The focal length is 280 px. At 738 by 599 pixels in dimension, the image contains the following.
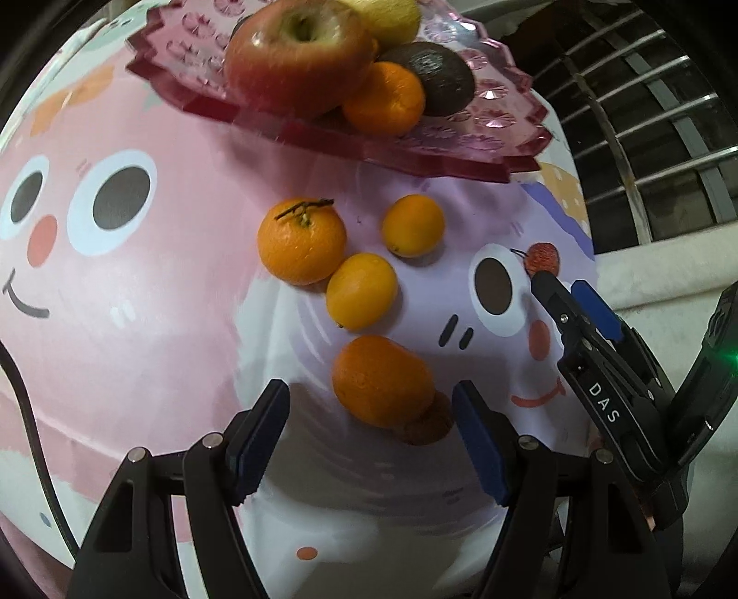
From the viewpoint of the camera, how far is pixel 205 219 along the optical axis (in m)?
0.12

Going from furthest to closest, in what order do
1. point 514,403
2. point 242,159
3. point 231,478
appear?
point 514,403 → point 242,159 → point 231,478

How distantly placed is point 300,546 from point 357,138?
0.20 meters

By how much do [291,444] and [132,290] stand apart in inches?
4.45

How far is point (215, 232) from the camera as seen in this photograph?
4.87 inches

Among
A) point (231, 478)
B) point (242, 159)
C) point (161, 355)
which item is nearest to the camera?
point (231, 478)

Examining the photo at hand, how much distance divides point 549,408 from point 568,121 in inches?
24.41

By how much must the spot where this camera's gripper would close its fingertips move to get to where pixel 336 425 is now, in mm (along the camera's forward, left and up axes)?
(6, 15, -23)

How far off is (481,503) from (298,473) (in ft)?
0.46

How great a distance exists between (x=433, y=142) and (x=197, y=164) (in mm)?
135

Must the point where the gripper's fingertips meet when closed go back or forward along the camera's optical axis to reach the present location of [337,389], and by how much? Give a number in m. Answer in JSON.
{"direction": "back", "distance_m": 0.019}

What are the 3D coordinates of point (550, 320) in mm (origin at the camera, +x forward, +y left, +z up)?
(207, -157, -6)

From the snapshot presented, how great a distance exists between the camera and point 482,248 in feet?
0.60

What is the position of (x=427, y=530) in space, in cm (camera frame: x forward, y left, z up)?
(14.8, -4.1, -14.8)

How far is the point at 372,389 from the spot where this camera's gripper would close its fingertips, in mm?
26

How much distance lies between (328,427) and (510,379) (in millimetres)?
131

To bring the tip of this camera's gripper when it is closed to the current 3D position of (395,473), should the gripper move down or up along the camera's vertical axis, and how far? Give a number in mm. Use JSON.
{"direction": "down", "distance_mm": 58}

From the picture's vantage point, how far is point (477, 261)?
18.0 centimetres

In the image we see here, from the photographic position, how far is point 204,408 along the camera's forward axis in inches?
4.49

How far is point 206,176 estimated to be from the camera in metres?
0.12

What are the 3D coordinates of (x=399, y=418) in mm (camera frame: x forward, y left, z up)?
(109, -13, -43)

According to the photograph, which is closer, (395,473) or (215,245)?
(215,245)

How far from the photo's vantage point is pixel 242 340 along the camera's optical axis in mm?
125

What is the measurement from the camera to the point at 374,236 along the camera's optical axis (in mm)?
154

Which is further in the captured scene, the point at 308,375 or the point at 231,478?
the point at 308,375

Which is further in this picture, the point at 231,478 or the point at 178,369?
the point at 178,369

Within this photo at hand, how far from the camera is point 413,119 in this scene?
122mm
